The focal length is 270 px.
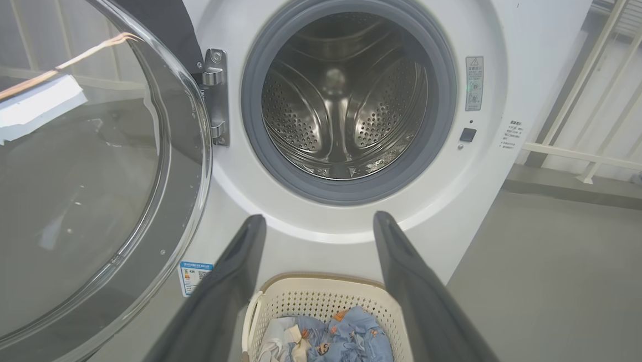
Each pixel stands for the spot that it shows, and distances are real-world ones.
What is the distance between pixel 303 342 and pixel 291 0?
22.15 inches

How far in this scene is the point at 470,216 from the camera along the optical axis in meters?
0.502

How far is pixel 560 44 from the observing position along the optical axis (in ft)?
1.153

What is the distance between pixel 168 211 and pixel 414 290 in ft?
1.036

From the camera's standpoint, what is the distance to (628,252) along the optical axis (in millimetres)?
991

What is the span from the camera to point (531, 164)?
1.444 m

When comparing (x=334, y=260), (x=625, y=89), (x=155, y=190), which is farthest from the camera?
(x=625, y=89)

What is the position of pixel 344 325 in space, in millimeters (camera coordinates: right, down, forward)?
(44, 276, 532)

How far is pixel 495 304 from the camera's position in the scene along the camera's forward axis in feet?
2.352

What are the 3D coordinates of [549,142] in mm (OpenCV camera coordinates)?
(1141, -192, 1316)

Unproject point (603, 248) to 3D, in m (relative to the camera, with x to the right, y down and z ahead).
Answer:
(1.090, 0.262, 0.998)

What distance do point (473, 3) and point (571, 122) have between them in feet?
4.393

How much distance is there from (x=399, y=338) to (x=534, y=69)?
495 mm

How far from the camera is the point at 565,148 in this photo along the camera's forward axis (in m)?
1.306

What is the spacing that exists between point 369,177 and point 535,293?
0.679m

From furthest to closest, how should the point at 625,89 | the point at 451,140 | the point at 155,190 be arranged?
the point at 625,89 → the point at 451,140 → the point at 155,190

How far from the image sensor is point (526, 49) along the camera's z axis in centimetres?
35.5

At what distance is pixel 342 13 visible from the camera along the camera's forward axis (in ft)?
1.133

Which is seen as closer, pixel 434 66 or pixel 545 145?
pixel 434 66

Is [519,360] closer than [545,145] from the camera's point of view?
Yes

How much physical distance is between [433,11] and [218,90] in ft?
0.994

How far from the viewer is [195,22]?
324mm

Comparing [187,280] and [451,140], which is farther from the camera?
[187,280]
